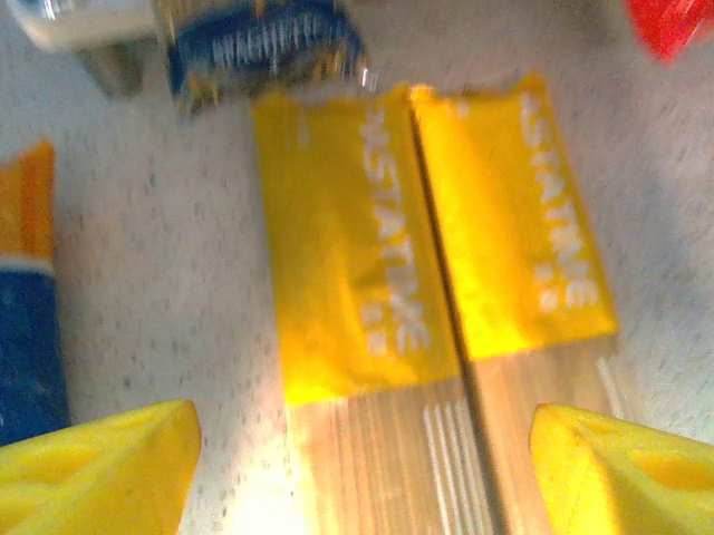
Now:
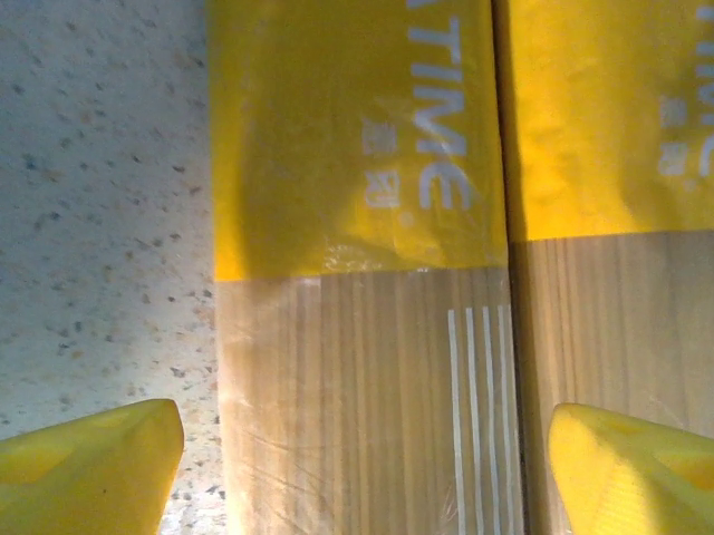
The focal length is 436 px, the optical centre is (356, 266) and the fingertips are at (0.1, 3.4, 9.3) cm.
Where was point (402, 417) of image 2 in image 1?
[404, 478]
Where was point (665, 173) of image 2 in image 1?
[545, 309]
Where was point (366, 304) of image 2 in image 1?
[375, 411]
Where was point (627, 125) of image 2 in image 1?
[517, 284]
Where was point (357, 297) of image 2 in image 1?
[369, 407]
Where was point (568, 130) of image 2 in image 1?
[483, 291]
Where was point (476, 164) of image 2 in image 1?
[430, 319]
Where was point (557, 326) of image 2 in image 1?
[497, 411]
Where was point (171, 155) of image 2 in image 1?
[251, 329]
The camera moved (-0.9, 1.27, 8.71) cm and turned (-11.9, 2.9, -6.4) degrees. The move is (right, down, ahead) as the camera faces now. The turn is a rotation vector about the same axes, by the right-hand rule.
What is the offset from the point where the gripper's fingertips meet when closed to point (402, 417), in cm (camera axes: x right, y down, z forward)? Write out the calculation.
In image 1: (404, 478)
Lens distortion: small
With the camera's turn undone = (404, 478) rotated by (11.9, -2.9, 6.4) degrees = (362, 377)
Disparity in x = 362 - 402 = -40 px
Pixels from centre = 362 - 356 = 6 px
Depth = (focal length * move right - pixels from centre * move ahead) / disparity = (436 * (-0.9) - 6 * 8.71) / (-40) = (-392.4 - 52.26) / (-40) = -444.66 / (-40) = 11.1 cm
Right of the camera = (x - centre x) * depth / focal length = (402 - 356) * 11.1 / 436 = 1.2 cm
Down from the camera = (y - centre y) * depth / focal length = (417 - 266) * 11.1 / 436 = 3.8 cm
From the fingertips = (right, down, depth) - fingertips = (1.2, 3.8, 11.1) - (0.1, 3.4, 9.3) = (1.1, 0.4, 1.8) cm
Would the fingertips close on that exact spot? maybe
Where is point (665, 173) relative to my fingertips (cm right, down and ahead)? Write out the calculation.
In image 1: (545, 309)
Lens distortion: small
With the camera's turn undone = (545, 309) rotated by (11.9, -2.9, 6.4) degrees = (518, 238)
Disparity in x = 518 - 665 = -147 px
Pixels from centre = 518 - 356 = 162 px
Depth = (focal length * move right - pixels from centre * move ahead) / disparity = (436 * (-0.9) - 162 * 8.71) / (-147) = (-392.4 - 1411.02) / (-147) = -1803.42 / (-147) = 12.3 cm
Right of the camera ≈ 8.9 cm
Down from the camera ≈ -2.7 cm
From the fingertips = (right, down, depth) - fingertips = (8.9, -2.7, 12.3) - (0.1, 3.4, 9.3) = (8.8, -6.1, 3.0) cm
Would the fingertips close on that exact spot? no
